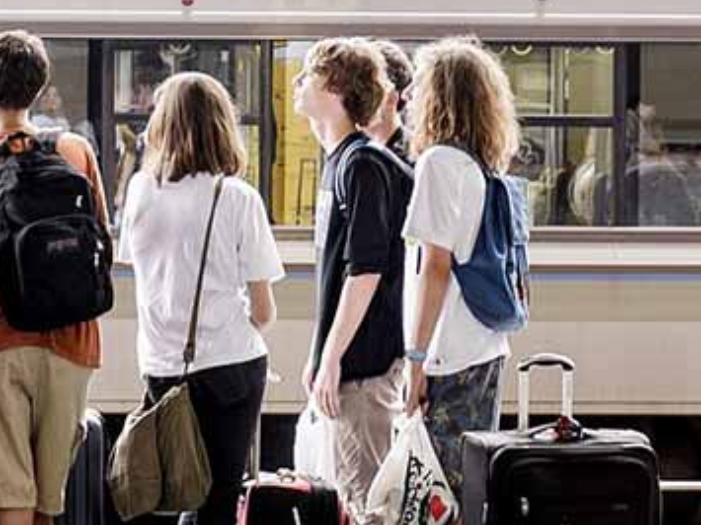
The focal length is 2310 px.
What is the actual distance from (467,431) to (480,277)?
0.43 m

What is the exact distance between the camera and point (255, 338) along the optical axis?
20.6 feet

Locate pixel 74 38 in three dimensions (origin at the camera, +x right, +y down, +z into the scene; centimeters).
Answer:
(-115, -94, 960)

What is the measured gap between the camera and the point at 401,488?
6227 millimetres

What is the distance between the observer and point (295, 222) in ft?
31.9

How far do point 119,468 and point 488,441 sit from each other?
980mm

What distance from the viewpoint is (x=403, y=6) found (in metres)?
9.78

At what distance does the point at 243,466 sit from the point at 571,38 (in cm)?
404

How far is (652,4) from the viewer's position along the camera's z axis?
32.4ft

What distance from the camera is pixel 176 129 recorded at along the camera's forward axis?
621 centimetres

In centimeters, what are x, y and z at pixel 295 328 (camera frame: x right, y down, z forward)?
(-23, 28, 979)

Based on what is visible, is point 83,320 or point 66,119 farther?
point 66,119

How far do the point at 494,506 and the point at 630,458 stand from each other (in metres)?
0.39

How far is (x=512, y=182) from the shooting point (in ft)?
21.6

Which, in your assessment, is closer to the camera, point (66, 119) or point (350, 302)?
point (350, 302)

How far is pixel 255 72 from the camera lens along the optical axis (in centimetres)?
971

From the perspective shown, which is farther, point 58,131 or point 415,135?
point 58,131

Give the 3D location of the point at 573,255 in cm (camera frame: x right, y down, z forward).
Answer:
(94, -3, 984)

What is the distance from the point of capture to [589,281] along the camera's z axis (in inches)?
389

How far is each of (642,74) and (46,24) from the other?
2526 mm

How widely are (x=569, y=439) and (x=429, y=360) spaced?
46 cm
